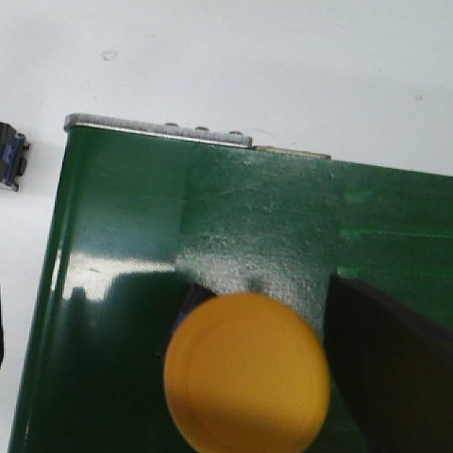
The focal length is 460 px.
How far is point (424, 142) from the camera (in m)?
0.265
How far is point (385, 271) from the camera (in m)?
0.185
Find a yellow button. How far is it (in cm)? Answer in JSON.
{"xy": [247, 377], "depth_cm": 10.2}
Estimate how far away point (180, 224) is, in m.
0.189
